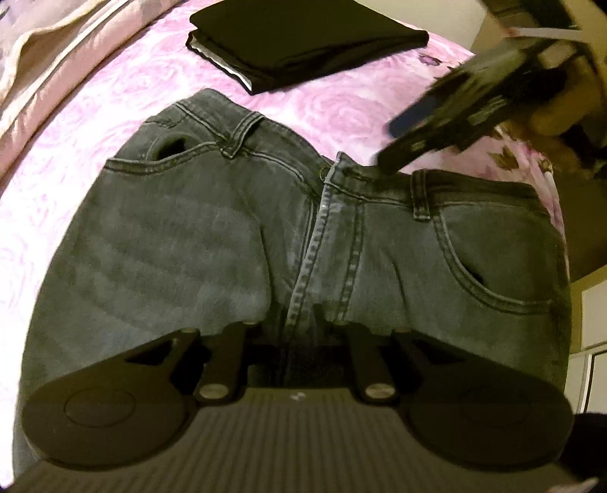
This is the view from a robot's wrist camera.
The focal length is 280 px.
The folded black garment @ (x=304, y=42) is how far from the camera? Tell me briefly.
Somewhere near 28 centimetres.
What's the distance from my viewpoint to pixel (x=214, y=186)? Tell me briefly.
About 19 centimetres from the camera.
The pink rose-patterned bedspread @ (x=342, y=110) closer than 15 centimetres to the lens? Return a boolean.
false
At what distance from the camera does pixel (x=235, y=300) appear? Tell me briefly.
Roughly 16 centimetres.
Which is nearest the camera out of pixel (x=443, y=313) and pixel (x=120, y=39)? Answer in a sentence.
Pixel (x=443, y=313) is closer to the camera.
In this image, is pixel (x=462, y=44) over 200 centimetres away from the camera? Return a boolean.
false
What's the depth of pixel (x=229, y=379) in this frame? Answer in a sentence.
It's roughly 7 centimetres from the lens.
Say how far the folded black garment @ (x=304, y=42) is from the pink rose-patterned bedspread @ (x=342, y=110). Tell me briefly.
Approximately 11 centimetres.
